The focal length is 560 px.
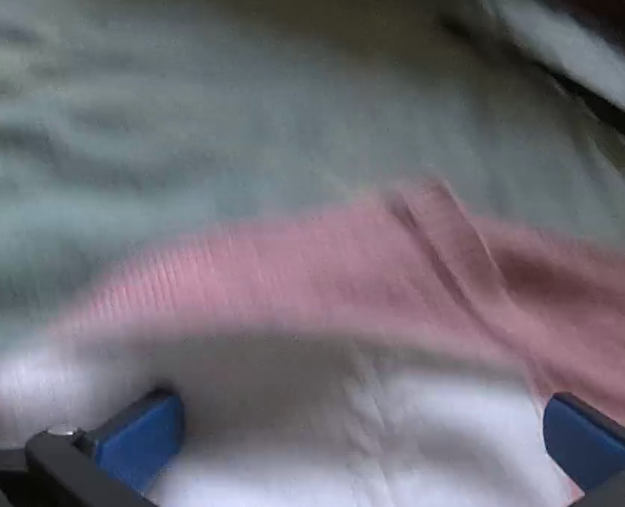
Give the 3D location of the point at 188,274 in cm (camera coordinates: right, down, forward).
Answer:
(-3.8, 0.6, 16.9)

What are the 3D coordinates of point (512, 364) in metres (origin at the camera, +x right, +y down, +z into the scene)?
(0.076, 0.043, 0.200)

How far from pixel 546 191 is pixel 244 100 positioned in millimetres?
169

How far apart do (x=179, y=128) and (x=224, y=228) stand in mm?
55

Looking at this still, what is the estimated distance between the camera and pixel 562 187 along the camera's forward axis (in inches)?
11.67

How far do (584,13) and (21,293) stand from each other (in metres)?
0.48

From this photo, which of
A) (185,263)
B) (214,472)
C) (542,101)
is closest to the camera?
(214,472)

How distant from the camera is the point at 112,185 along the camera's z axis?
0.641ft

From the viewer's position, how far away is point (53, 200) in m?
0.18

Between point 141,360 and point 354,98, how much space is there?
0.18 metres

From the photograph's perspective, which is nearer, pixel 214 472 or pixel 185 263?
pixel 214 472

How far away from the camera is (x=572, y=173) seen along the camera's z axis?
0.31 meters

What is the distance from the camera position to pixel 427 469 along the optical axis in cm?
16.3

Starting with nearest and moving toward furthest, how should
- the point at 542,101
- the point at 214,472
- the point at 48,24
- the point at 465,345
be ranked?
the point at 214,472, the point at 465,345, the point at 48,24, the point at 542,101

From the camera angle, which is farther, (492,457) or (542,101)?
(542,101)

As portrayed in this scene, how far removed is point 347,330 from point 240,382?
0.147 feet

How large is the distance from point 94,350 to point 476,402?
127 millimetres

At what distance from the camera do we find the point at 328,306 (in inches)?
7.30

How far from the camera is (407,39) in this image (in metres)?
0.33

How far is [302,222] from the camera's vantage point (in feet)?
0.66

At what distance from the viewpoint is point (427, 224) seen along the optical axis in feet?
0.75

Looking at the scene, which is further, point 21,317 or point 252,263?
point 252,263

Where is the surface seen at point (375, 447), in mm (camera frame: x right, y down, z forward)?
(18, 59, 162)
